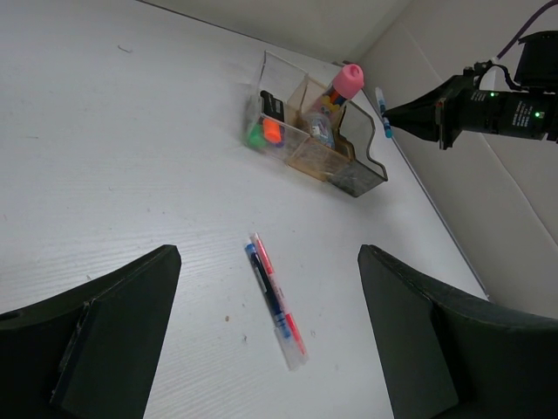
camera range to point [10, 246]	261 millimetres
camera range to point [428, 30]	767 millimetres
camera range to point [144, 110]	408 millimetres
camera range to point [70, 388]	71 millimetres
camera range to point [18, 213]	275 millimetres
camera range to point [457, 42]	726 millimetres
